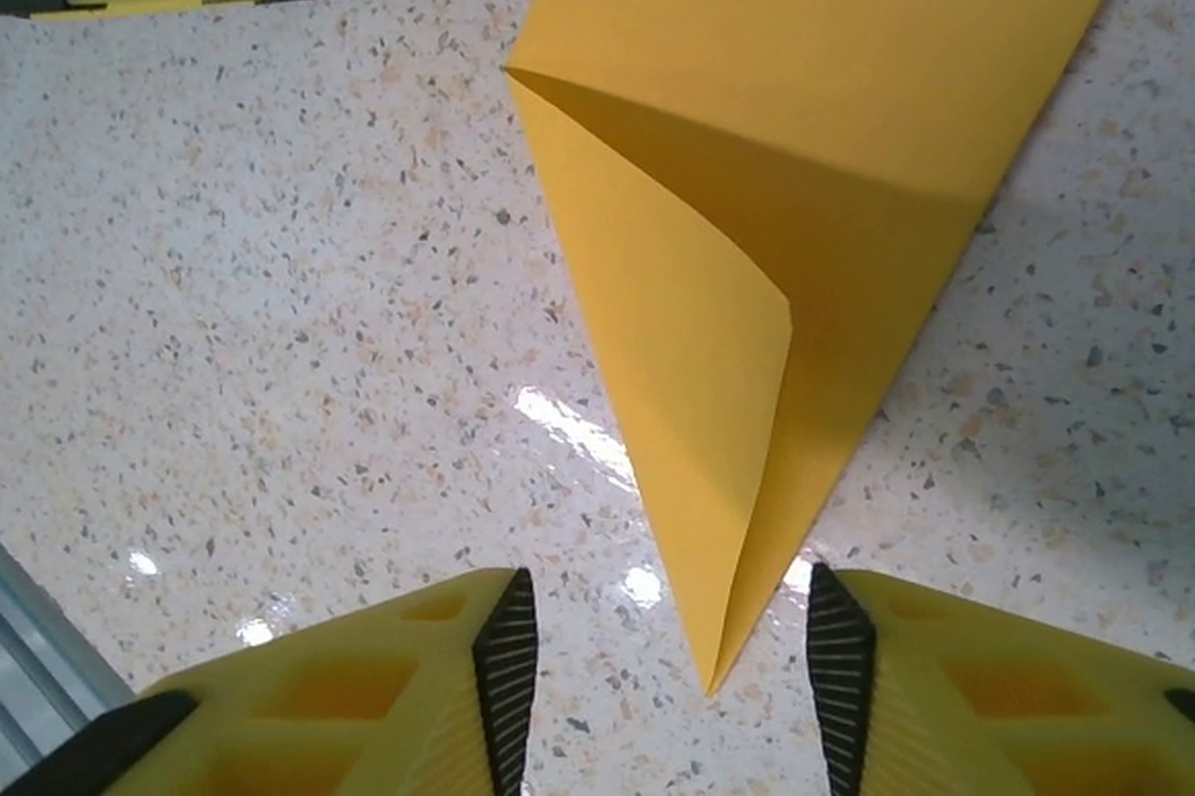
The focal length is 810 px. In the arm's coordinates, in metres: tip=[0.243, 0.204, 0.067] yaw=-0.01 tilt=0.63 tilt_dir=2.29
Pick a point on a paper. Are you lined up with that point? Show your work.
Paper: at (803, 33)
Where the gripper would land if lowered vertically: (813, 497)
Offset right in the image ≈ -0.001 m
Offset up in the image ≈ 0.083 m
Image right, in the arm's axes = (cos(yaw), sin(yaw)) = (cos(-0.01), sin(-0.01)) = (1.000, -0.010)
Image up, in the arm's axes = (-sin(yaw), cos(yaw)) = (0.010, 1.000)
Move = offset right × image right + offset up × image up = -0.001 × (1.000, -0.010) + 0.083 × (0.010, 1.000) = (0.000, 0.083) m
Target = tip + move = (0.243, 0.204) + (0.000, 0.083) = (0.243, 0.287) m
Distance to move = √(0.000² + 0.083²) = 0.083 m
Lined up (within 0.02 m)? 0.083 ≥ 0.02, so no
